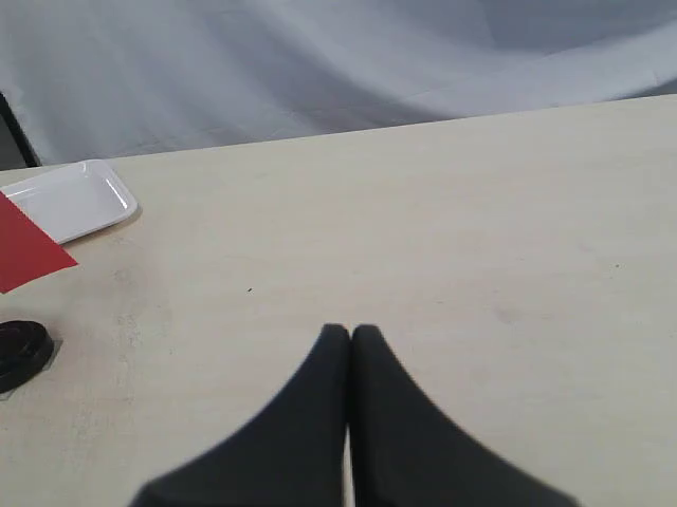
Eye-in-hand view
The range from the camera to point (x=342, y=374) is 3.7 in.
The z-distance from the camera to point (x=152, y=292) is 18.0 in.
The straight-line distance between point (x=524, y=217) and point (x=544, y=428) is 8.8 in.
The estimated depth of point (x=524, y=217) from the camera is 19.0 in.
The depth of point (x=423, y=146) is 24.8 in.
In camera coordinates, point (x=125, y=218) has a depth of 22.2 in.
